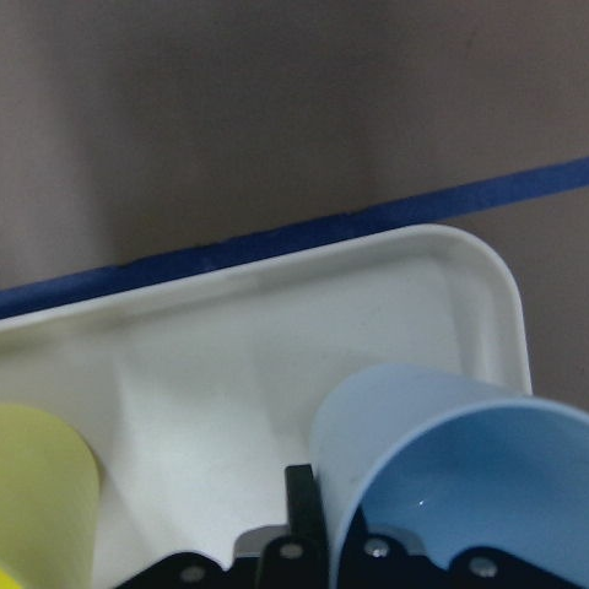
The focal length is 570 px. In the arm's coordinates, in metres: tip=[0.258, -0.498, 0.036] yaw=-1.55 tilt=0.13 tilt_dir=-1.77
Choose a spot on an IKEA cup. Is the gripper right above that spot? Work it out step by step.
IKEA cup: pixel (461, 463)
Where the gripper would land: (293, 442)
Error right in the image ~ 0.053 m
Error up in the image ~ -0.003 m
Image right, in the arm's axes = (cos(yaw), sin(yaw)) = (cos(-1.55), sin(-1.55)) = (0.021, -1.000)
Image up, in the arm's axes = (-sin(yaw), cos(yaw)) = (1.000, 0.021)
Move = error right * image right + error up * image up = 0.053 * (0.021, -1.000) + (-0.003) * (1.000, 0.021) = (-0.002, -0.053) m
New position = tip + move = (0.258, -0.498) + (-0.002, -0.053) = (0.256, -0.551) m
Distance to move = sqrt((-0.002)**2 + (-0.053)**2) = 0.053 m
Lined up (within 0.02 m)? 0.053 >= 0.02, so no
